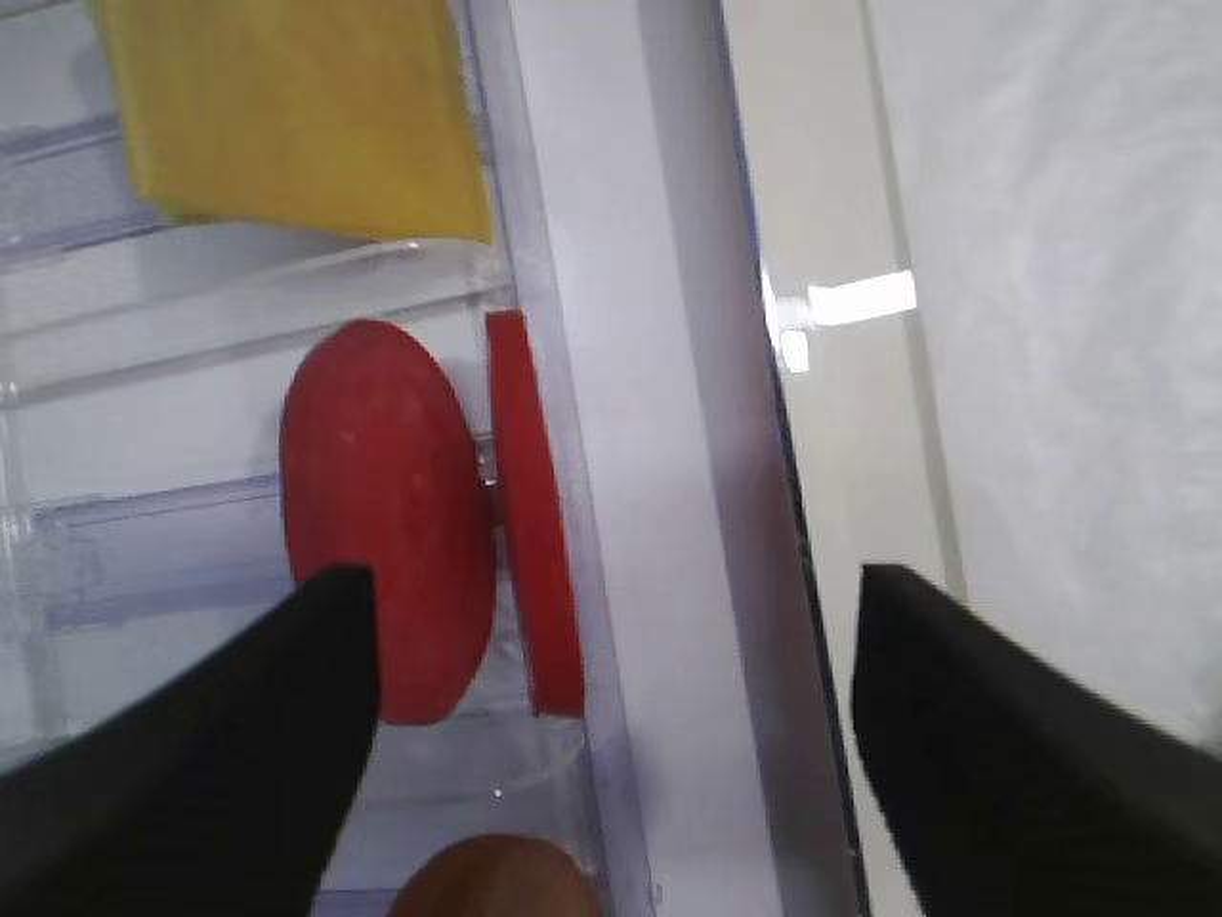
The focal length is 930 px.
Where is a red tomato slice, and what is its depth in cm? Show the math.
Pixel: (379, 463)
Endpoints: (366, 322), (410, 723)
Size in pixels = √((410 − 366)² + (723 − 322)²) = 403 px
True size ≈ 8.3 cm
Depth = focal length × true size / size in pixels = 930 × 8.3 / 403 = 19.2 cm
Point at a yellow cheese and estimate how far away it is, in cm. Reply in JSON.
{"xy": [294, 113], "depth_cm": 19.0}
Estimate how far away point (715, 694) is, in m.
0.23
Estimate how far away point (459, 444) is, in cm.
23.2
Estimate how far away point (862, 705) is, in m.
0.11
